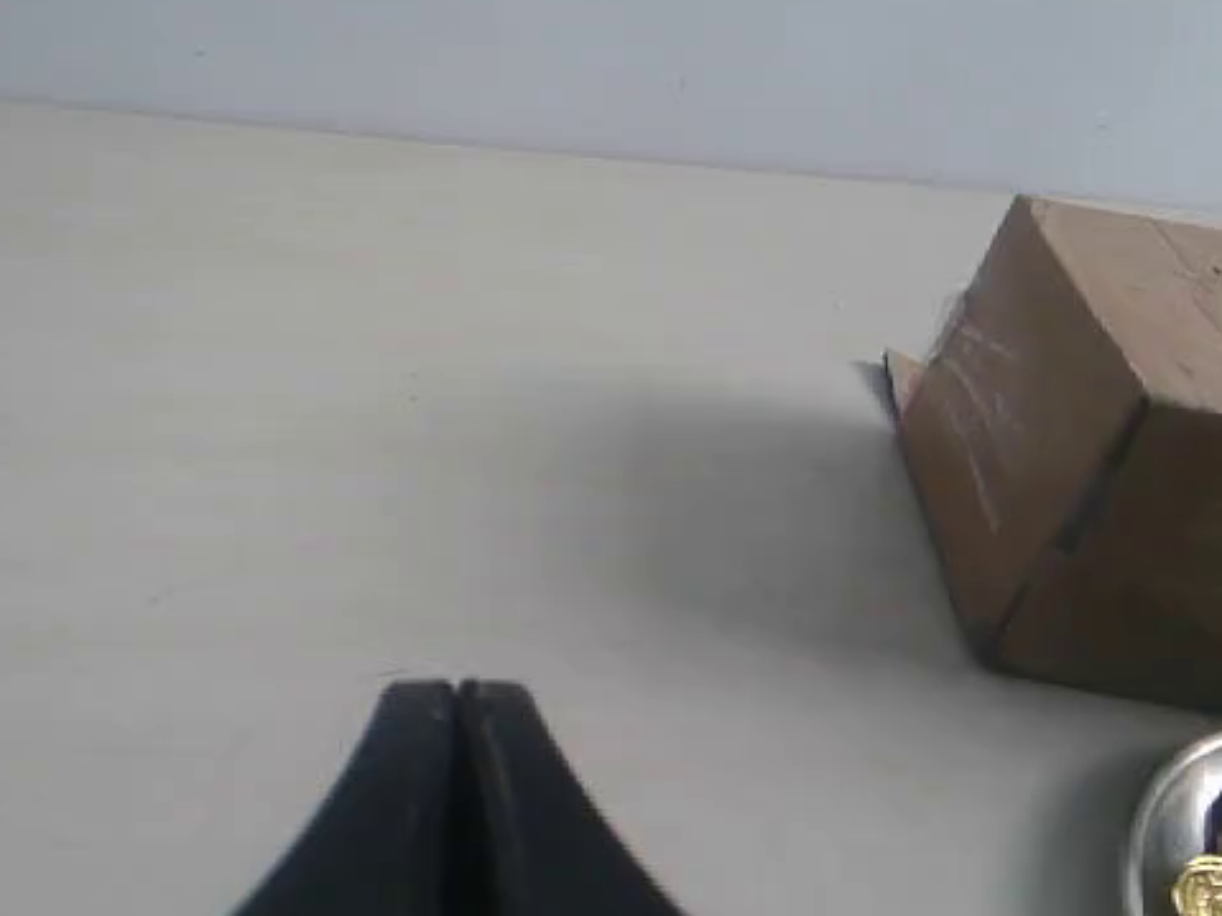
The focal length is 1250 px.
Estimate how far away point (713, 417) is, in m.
0.501
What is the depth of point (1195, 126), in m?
0.737
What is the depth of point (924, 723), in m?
0.379
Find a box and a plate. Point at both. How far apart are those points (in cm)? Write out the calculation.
Box: pixel (1095, 480), depth ≈ 35.7 cm
Plate: pixel (1154, 840), depth ≈ 33.9 cm
Difference in the image plane ≈ 9.6 cm
Depth difference = 35.7 − 33.9 = 1.8 cm
Distance = √(difference in the image plane² + depth difference²) = √(9.6² + 1.8²) = 9.8 cm
